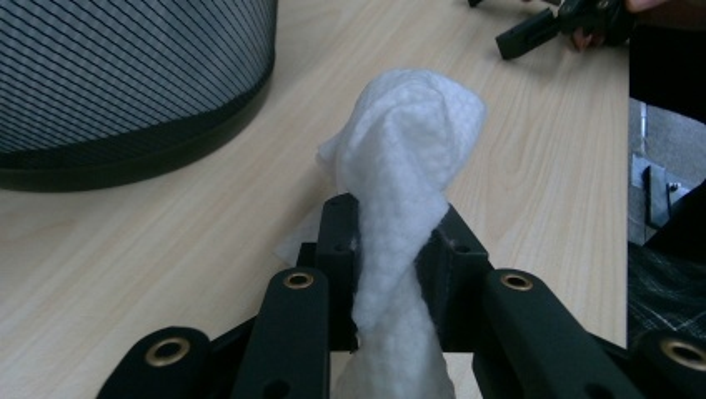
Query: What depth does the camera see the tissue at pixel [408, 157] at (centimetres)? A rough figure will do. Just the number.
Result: 9
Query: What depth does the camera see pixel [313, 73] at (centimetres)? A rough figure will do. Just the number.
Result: 24
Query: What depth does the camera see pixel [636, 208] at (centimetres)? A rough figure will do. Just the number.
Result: 115
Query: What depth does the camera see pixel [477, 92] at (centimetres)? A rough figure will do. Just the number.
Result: 26
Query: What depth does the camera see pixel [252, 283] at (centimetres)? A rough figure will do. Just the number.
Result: 15
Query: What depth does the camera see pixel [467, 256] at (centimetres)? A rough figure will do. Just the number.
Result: 7
